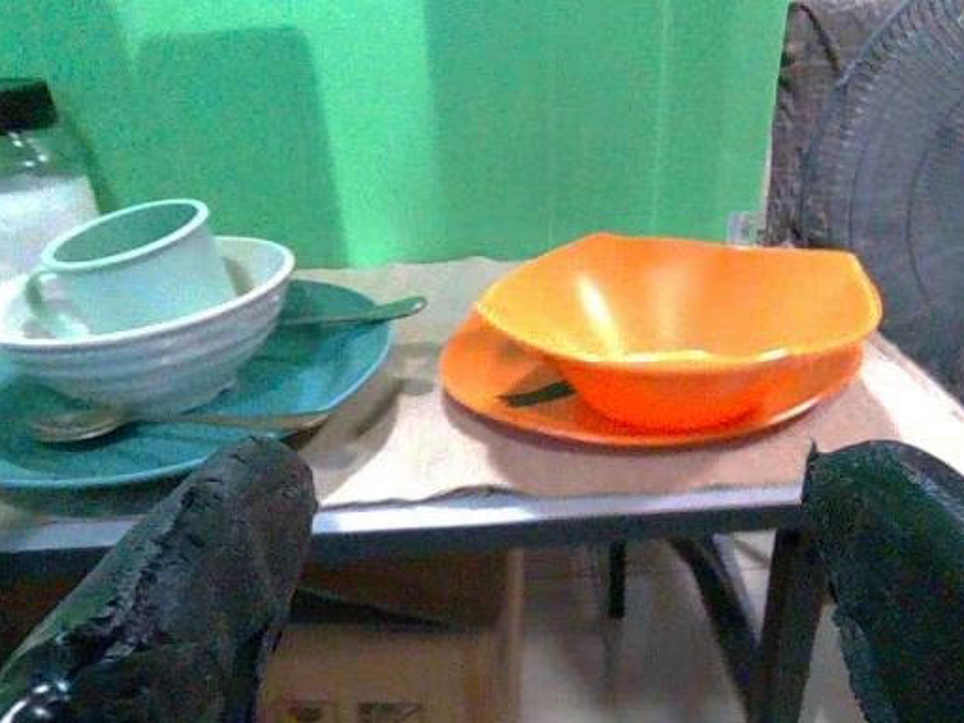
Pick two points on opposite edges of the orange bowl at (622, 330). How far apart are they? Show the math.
Actual size ≈ 15.6 cm
Endpoints: (487, 320), (851, 348)
Size in pixels = √((851 - 487)² + (348 - 320)²) = 365 px
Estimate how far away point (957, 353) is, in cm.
77.3
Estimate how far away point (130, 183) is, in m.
0.569
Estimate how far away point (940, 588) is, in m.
0.071
